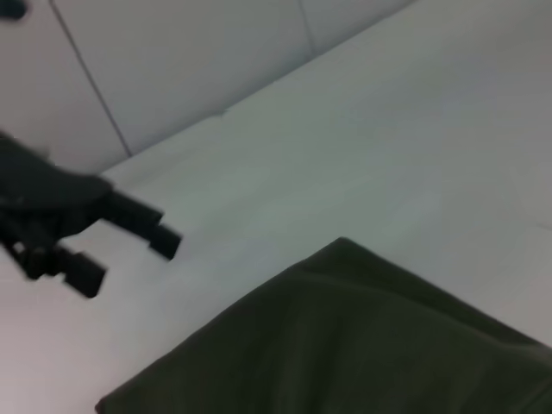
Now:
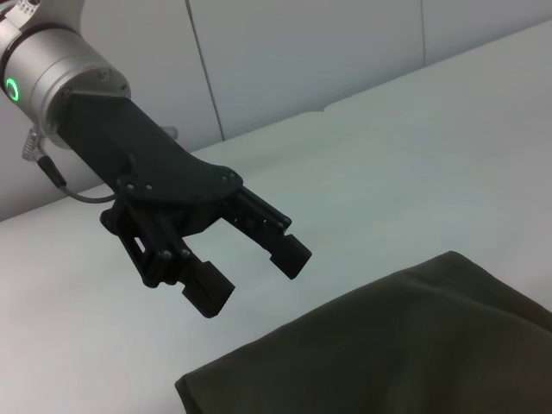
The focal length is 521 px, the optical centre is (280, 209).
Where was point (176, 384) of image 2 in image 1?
[94, 410]
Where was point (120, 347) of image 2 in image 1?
[38, 383]
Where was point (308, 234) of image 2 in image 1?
[213, 241]
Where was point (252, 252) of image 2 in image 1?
[161, 267]
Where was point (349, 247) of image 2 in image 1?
[251, 248]
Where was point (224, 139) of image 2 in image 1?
[131, 155]
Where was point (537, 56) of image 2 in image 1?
[414, 36]
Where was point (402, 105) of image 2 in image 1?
[295, 99]
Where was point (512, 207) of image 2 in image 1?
[391, 188]
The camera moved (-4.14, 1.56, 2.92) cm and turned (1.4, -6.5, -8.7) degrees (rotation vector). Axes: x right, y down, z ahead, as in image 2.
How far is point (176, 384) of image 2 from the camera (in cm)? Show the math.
Same point in image 1: (94, 410)
Lens distortion: small
Without the rotation = (94, 410) rotated by (-1.4, 6.5, 8.7) degrees = (129, 392)
Parallax in x = 129 − 176 = -47 px
Pixels from centre = 129 − 280 = -151 px
Depth = (focal length × move right − pixels from centre × move ahead) / parallax = (521 × (-4.14) − (-151) × 2.92) / (-47) = (-2156.94 − (-440.92)) / (-47) = -1716.02 / (-47) = 36.5 cm
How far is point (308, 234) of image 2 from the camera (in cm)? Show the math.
Same point in image 1: (213, 241)
Lens distortion: small
Without the rotation = (213, 241) rotated by (-1.4, 6.5, 8.7) degrees = (267, 247)
Parallax in x = 267 − 308 = -41 px
Pixels from centre = 267 − 280 = -13 px
Depth = (focal length × move right − pixels from centre × move ahead) / parallax = (521 × (-4.14) − (-13) × 2.92) / (-41) = (-2156.94 − (-37.96)) / (-41) = -2118.98 / (-41) = 51.7 cm
